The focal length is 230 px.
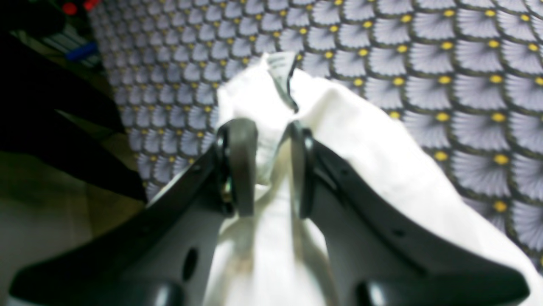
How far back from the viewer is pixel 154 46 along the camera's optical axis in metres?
0.30

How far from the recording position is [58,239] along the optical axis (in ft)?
4.08

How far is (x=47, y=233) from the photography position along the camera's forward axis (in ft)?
4.00

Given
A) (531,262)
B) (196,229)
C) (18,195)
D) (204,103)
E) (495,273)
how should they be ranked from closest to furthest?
(495,273) → (196,229) → (531,262) → (204,103) → (18,195)

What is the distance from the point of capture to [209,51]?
10.18 inches

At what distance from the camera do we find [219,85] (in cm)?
23.7

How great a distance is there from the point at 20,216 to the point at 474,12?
5.903 ft

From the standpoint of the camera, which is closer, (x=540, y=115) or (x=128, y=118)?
(x=540, y=115)

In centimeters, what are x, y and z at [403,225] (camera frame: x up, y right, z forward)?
(-1.8, 3.3, 5.9)

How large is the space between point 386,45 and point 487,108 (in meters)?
0.08

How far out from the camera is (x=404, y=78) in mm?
168

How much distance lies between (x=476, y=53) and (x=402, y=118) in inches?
2.52

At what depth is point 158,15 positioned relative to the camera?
12.66 inches

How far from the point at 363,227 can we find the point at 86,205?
6.080 feet

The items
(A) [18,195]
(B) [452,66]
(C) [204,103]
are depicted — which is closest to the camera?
(B) [452,66]

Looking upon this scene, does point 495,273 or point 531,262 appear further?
point 531,262

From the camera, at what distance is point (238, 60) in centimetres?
23.8

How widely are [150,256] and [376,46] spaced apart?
203mm

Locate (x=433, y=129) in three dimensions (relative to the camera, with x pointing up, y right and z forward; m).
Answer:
(0.015, 0.105, 0.150)

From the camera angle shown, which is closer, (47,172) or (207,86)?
(207,86)

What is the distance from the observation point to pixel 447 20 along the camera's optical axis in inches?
6.59

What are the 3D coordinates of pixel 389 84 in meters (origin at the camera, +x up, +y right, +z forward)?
(0.050, 0.086, 0.171)

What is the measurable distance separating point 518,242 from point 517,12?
148mm
